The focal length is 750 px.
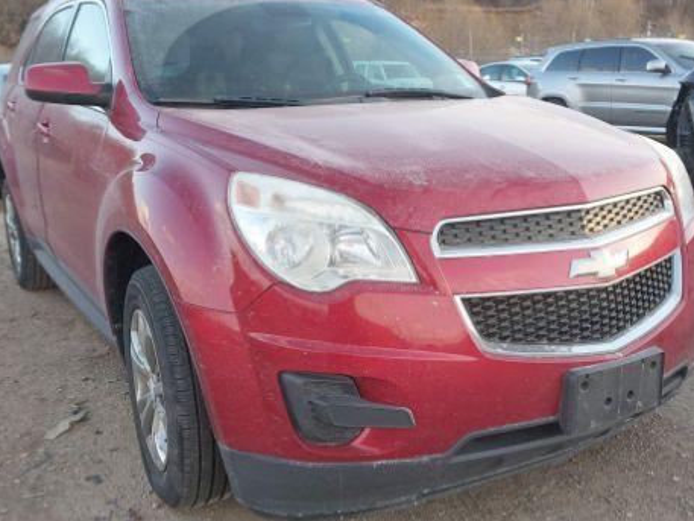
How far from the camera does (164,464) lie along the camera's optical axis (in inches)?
94.2

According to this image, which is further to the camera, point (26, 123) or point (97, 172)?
point (26, 123)

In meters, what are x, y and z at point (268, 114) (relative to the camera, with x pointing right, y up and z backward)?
(-0.26, 0.48, -2.47)

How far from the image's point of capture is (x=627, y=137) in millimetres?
2534

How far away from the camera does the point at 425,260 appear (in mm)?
1829

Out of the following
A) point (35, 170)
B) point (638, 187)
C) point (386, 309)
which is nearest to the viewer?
point (386, 309)

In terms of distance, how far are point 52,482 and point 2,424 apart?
1.89 ft

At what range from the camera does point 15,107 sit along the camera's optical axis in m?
4.22

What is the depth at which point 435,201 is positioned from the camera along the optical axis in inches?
73.6

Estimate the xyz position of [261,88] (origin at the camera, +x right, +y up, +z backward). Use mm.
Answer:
(-315, 640, -2804)

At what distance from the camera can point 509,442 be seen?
1953 mm

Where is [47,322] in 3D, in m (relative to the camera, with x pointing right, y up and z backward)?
(-1.67, -0.35, -4.28)

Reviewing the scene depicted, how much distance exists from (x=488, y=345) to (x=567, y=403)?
275 millimetres

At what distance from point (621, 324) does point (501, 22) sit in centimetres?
5048

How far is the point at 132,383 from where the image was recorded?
265 cm

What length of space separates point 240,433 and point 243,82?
140 cm

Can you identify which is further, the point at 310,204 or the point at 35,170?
the point at 35,170

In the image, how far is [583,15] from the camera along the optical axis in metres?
45.5

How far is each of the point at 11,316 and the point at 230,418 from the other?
9.55 feet

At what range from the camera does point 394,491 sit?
6.40 feet

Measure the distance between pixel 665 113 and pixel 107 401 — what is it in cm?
970

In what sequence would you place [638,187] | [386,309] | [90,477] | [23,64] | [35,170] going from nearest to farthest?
[386,309] < [638,187] < [90,477] < [35,170] < [23,64]
